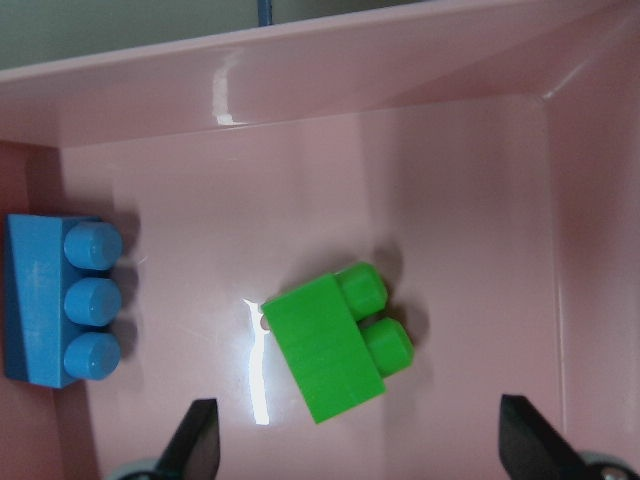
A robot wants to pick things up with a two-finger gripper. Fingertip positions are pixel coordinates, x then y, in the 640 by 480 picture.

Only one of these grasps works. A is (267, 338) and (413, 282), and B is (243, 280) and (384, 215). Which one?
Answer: A

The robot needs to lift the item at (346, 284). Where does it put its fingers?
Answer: [[267, 289], [418, 364]]

